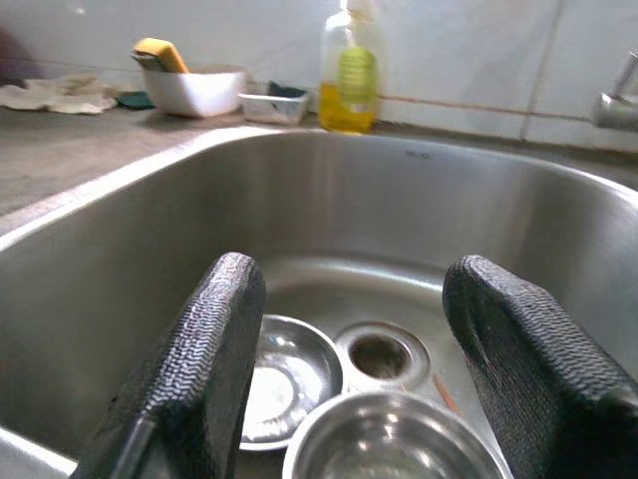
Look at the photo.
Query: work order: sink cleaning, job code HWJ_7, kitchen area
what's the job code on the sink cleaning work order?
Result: the job code is HWJ_7.
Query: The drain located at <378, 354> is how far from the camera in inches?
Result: About 17.3 in.
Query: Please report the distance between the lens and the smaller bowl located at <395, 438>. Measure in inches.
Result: About 12.8 in.
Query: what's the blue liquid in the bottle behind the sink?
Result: it's yellow, not blue
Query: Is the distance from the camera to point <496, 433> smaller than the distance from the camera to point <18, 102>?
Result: Yes.
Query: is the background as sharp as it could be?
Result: no, it's a bit blurry
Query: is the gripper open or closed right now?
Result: the gripper is open, with a gap between its two fingers.
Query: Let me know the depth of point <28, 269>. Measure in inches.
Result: About 9.1 in.
